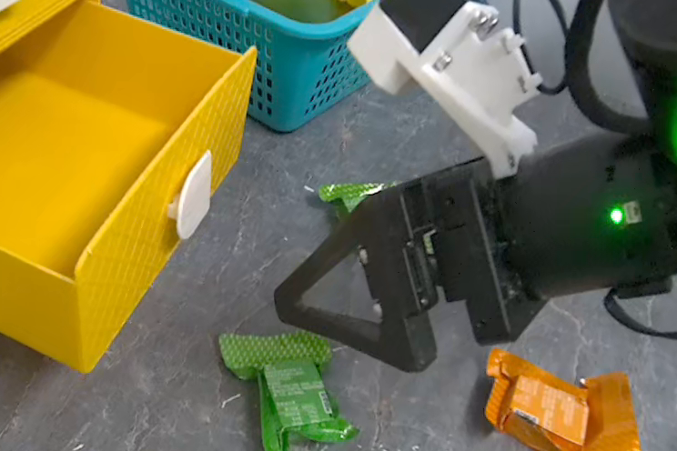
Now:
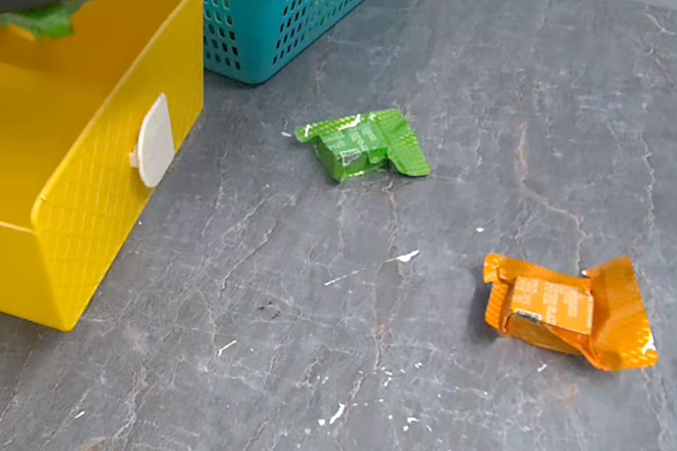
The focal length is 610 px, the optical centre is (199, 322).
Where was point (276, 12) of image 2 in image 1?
[315, 68]
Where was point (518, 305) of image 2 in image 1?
[517, 405]
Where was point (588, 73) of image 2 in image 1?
hidden
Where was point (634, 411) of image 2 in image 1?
out of view
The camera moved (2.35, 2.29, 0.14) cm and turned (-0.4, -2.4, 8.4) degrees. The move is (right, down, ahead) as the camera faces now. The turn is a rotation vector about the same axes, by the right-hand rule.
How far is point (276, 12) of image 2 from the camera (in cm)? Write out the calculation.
Same point in image 1: (315, 68)
Lens distortion: small, but non-square pixels can throw off triangulation
Depth ≈ 47.1 cm
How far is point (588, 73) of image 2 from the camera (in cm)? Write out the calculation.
Same point in image 1: hidden, so can't triangulate
Depth ≈ 51.0 cm
